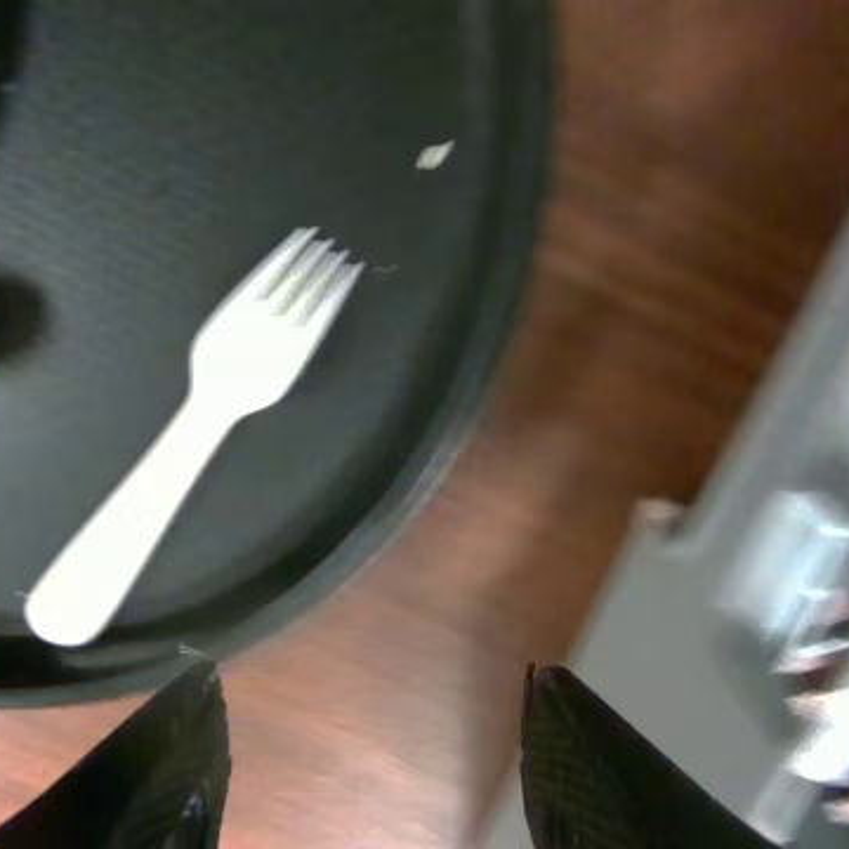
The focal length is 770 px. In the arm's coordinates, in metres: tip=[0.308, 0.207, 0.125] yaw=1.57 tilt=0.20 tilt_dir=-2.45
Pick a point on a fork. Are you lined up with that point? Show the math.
Fork: pixel (265, 331)
Where the gripper would land: (434, 439)
Offset right in the image: about -0.048 m
Offset up in the image: about 0.027 m
Image right, in the arm's axes = (cos(yaw), sin(yaw)) = (cos(1.57), sin(1.57)) = (0.001, 1.000)
Image up, in the arm's axes = (-sin(yaw), cos(yaw)) = (-1.000, 0.001)
Move = offset right * image right + offset up * image up = -0.048 * (0.001, 1.000) + 0.027 * (-1.000, 0.001) = (-0.027, -0.048) m
Target = tip + move = (0.308, 0.207) + (-0.027, -0.048) = (0.281, 0.159) m
Distance to move = sqrt((-0.027)^2 + (-0.048)^2) = 0.055 m
Lined up (within 0.02 m)? 0.055 >= 0.02, so no
